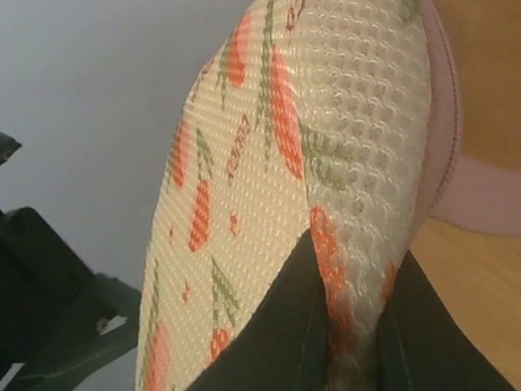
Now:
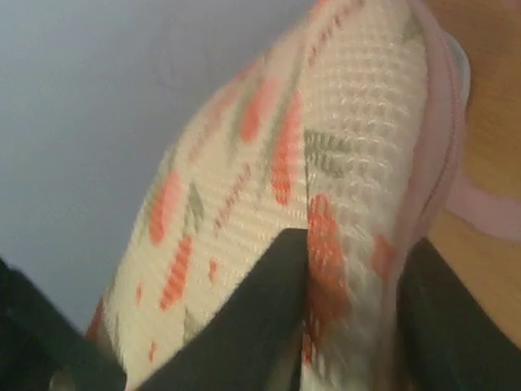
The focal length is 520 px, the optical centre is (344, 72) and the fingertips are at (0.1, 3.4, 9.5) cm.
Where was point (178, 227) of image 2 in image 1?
[194, 172]
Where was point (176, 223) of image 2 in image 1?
[192, 168]
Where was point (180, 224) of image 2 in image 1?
[196, 169]
